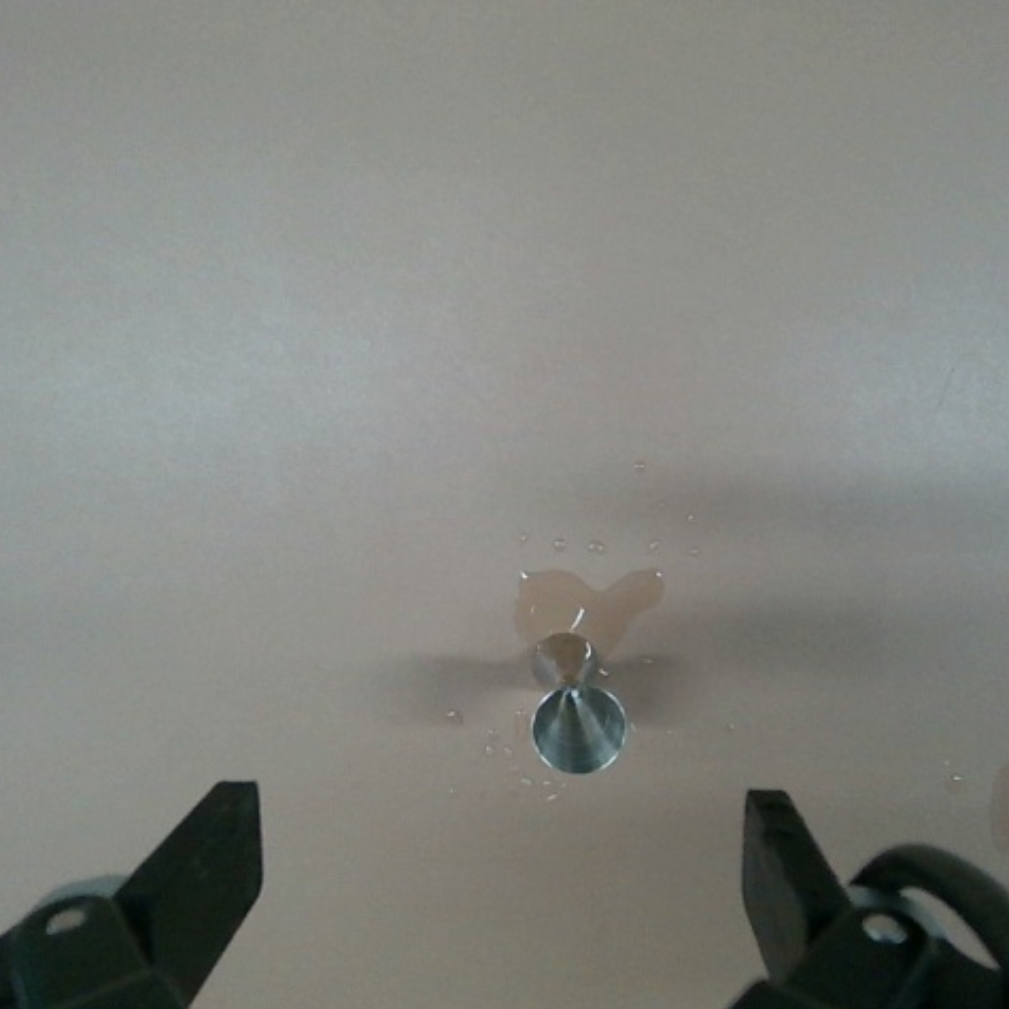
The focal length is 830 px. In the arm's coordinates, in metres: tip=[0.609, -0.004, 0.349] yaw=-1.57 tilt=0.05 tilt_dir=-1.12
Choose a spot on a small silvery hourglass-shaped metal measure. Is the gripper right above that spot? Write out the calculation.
Small silvery hourglass-shaped metal measure: at (578, 727)
Spot straight below the gripper: (512, 580)
Error right in the image ≈ 0.033 m
Error up in the image ≈ -0.062 m
Image right, in the arm's axes = (cos(yaw), sin(yaw)) = (cos(-1.57), sin(-1.57)) = (0.001, -1.000)
Image up, in the arm's axes = (-sin(yaw), cos(yaw)) = (1.000, 0.001)
Move = error right × image right + error up × image up = 0.033 × (0.001, -1.000) + (-0.062) × (1.000, 0.001) = (-0.062, -0.033) m
Goal = tip + move = (0.609, -0.004) + (-0.062, -0.033) = (0.547, -0.037) m
Distance to move = √((-0.062)² + (-0.033)²) = 0.070 m
Lined up (within 0.02 m)? 0.070 ≥ 0.02, so no
